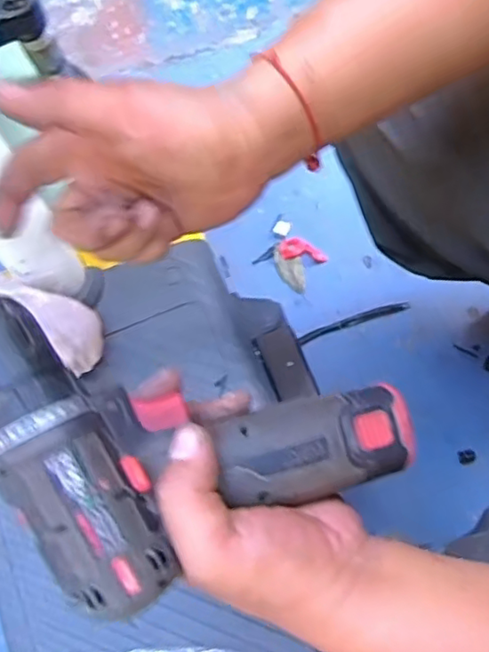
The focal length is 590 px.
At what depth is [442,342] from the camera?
815 millimetres

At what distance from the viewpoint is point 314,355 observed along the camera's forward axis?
0.833m

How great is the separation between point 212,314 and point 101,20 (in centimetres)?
80.3

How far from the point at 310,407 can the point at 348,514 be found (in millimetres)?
59

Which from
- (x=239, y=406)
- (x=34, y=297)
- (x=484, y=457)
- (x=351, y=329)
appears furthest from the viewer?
(x=351, y=329)

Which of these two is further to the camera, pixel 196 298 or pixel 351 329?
pixel 351 329

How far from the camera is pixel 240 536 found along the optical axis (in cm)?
25.1

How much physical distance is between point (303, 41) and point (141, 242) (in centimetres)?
14.8

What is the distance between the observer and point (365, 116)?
37.1 centimetres

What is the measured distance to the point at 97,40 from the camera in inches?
42.68

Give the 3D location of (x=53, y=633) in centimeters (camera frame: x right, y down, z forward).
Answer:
(-13.4, 21.9, 41.7)

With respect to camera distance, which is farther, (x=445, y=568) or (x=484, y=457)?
(x=484, y=457)

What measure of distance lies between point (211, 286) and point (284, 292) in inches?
14.38

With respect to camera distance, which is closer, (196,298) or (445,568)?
(445,568)

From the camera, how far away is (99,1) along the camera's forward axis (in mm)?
1119

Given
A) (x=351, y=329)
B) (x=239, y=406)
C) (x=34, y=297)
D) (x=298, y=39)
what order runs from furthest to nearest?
1. (x=351, y=329)
2. (x=34, y=297)
3. (x=298, y=39)
4. (x=239, y=406)

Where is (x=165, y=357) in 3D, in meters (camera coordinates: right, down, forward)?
(-0.063, 0.028, 0.498)

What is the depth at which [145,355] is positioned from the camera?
50.0 centimetres

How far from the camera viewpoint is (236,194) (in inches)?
14.33

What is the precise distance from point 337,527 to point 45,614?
259mm

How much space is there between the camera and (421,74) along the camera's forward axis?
1.189ft

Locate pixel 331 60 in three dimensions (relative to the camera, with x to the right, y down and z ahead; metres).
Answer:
(0.051, -0.149, 0.353)

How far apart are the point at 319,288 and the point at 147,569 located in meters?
0.654
